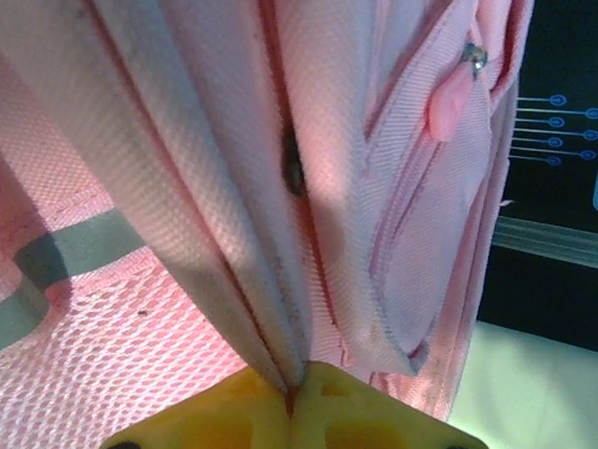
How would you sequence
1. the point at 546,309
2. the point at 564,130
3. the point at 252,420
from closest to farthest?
the point at 252,420
the point at 564,130
the point at 546,309

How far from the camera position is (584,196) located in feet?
2.281

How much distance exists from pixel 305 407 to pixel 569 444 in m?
0.455

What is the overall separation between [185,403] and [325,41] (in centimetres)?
6.2

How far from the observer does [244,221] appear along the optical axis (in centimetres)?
7.4

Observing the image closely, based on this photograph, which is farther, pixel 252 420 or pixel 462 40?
pixel 462 40

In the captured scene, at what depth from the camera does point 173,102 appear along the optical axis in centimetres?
6.5

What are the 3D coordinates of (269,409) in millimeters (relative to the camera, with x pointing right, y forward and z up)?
(-4, 72, -28)

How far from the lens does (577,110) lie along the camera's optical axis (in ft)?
1.906

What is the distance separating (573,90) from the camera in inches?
22.03

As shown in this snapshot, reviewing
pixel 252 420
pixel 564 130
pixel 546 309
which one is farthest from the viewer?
pixel 546 309

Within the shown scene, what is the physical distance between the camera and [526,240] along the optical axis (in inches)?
31.24

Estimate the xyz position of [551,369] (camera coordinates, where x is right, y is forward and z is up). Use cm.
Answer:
(23.3, 45.6, -13.4)

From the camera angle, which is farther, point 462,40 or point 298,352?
point 462,40

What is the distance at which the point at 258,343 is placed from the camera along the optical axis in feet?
0.263

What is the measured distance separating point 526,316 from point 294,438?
777 millimetres

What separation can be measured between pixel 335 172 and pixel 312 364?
0.035 m

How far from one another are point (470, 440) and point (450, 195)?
95 millimetres

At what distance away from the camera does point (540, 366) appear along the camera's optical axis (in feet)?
1.511

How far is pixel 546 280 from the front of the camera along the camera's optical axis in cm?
77.0

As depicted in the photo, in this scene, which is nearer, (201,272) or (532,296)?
(201,272)

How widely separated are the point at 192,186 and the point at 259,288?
0.063 feet

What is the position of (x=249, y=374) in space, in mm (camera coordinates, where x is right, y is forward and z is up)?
(-9, 85, -26)
